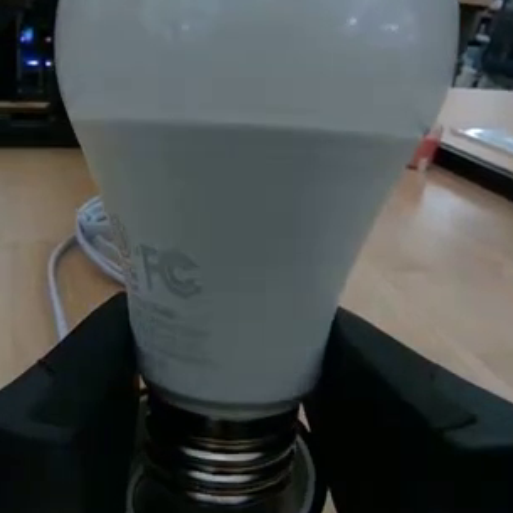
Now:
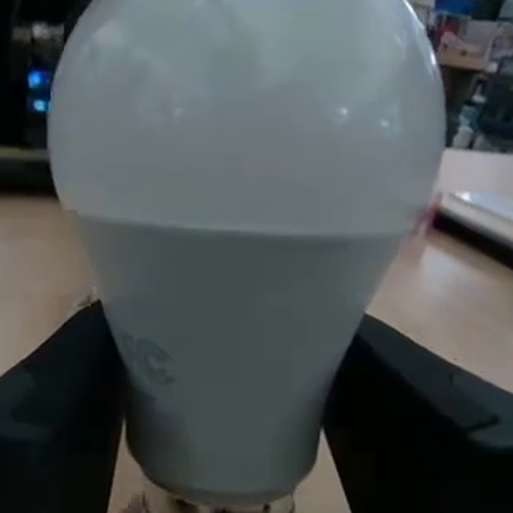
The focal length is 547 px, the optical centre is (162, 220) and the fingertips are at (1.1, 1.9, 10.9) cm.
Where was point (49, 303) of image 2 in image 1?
[36, 249]
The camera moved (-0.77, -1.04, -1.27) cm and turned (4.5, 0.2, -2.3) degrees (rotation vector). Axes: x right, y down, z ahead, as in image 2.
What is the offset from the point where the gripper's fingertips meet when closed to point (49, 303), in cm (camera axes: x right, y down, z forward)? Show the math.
Same point in image 1: (36, 249)
Lens distortion: small
Corrected for the turn = (36, 249) rotated by (-4.5, -0.2, 2.3) degrees = (31, 287)
Disparity in x = 31 - 49 = -18 px
Pixels from centre = 31 - 162 = -131 px
Depth = (focal length × move right - pixels from centre × move ahead) / disparity = (547 × (-0.77) - (-131) × (-1.27)) / (-18) = (-421.19 - 166.37) / (-18) = -587.56 / (-18) = 32.6 cm
Right of the camera = (x - centre x) × depth / focal length = (49 - 162) × 32.6 / 547 = -6.7 cm
Down from the camera = (y - centre y) × depth / focal length = (303 - 220) × 32.6 / 547 = 4.9 cm
Offset = (right, down, depth) - fingertips = (-6.7, 4.9, 32.6) - (1.1, 1.9, 10.9) = (-7.8, 3.0, 21.7) cm
If I closed now, would that point be between the fingertips? no
